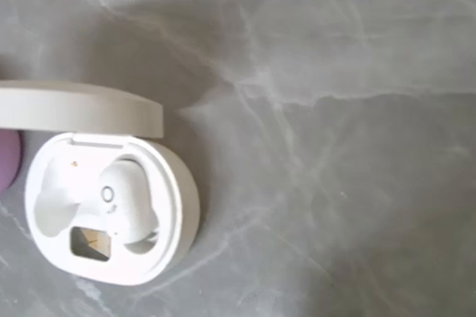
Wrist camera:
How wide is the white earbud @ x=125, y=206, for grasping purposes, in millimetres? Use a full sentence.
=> The width of the white earbud @ x=125, y=206 is 13 millimetres.
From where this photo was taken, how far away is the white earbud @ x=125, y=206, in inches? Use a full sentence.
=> Seen from the camera, the white earbud @ x=125, y=206 lies at a depth of 4.5 inches.
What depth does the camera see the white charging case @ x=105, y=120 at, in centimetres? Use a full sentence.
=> In camera coordinates, the white charging case @ x=105, y=120 has a depth of 9.1 centimetres.
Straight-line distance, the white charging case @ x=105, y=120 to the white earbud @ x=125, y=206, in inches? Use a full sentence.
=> A straight line from the white charging case @ x=105, y=120 to the white earbud @ x=125, y=206 would be 1.2 inches long.
